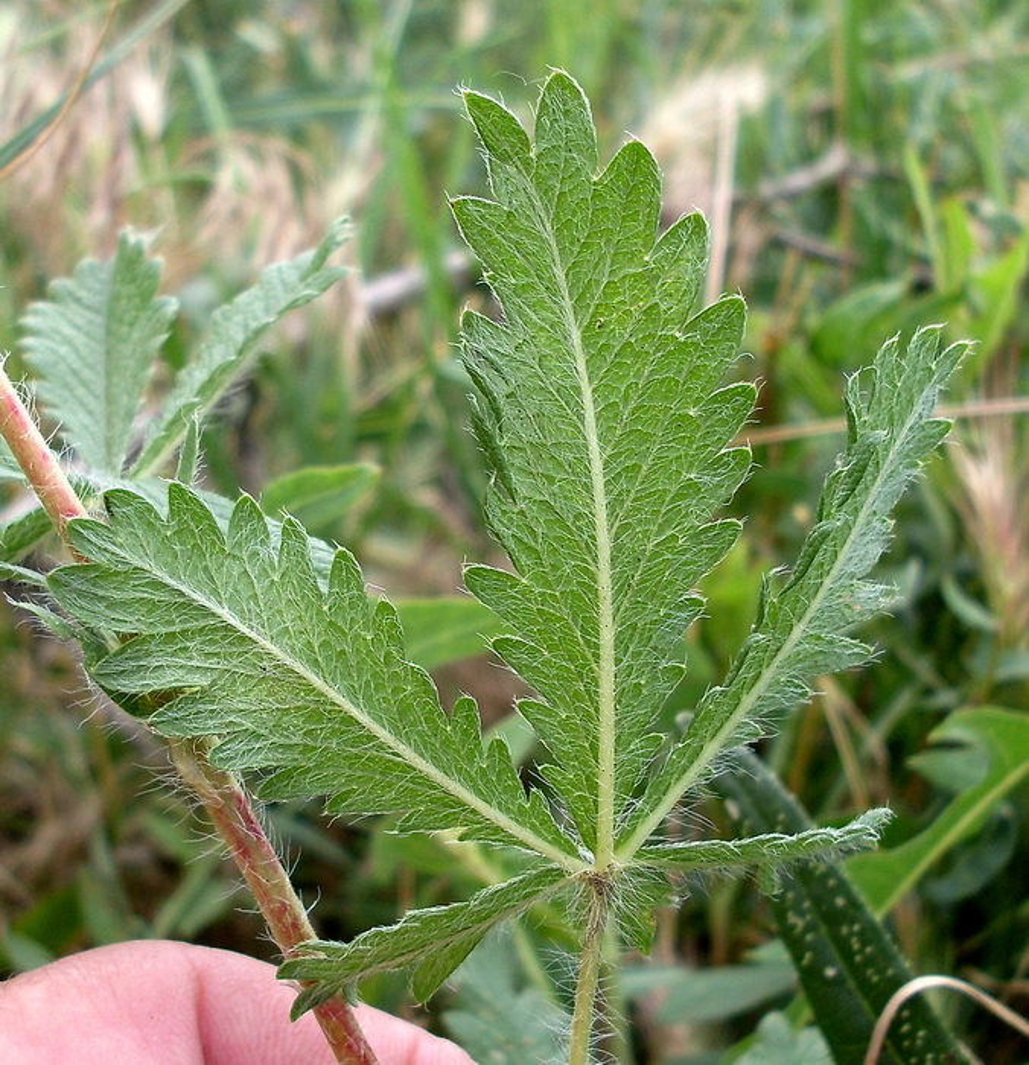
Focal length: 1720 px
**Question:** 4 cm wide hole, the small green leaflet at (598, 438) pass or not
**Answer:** Yes

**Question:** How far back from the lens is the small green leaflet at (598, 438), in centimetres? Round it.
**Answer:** 12 cm

